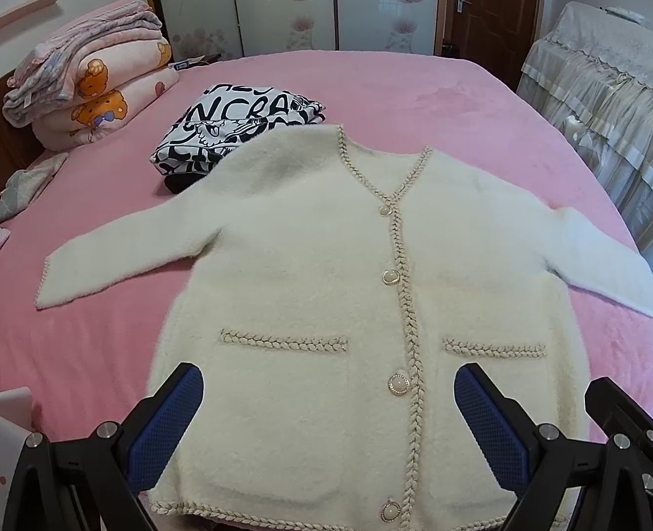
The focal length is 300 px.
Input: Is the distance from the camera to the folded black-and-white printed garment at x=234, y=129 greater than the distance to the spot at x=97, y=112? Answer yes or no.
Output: No.
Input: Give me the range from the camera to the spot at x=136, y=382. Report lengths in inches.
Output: About 11.6 inches.
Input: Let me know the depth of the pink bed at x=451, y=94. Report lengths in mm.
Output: About 802 millimeters.
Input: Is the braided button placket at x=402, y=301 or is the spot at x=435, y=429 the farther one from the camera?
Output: The braided button placket at x=402, y=301.
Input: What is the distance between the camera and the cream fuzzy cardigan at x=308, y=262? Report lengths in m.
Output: About 0.387 meters.
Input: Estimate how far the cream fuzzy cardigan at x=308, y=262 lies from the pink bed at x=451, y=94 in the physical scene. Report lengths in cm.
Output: About 80.6 centimeters.
